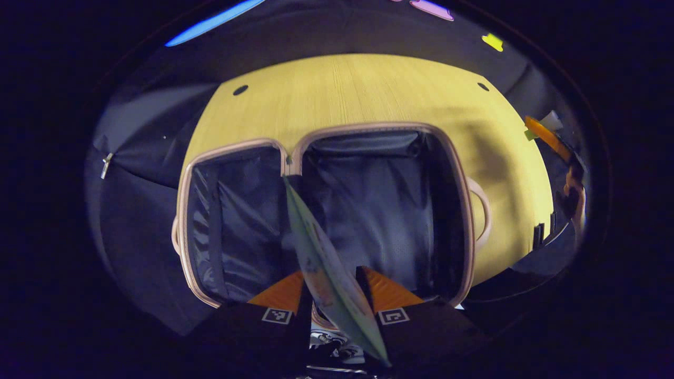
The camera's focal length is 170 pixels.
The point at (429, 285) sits 21 centimeters from the camera.
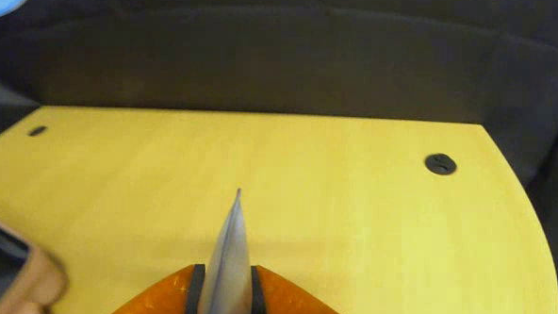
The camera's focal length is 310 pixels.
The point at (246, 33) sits 42 centimeters from the camera.
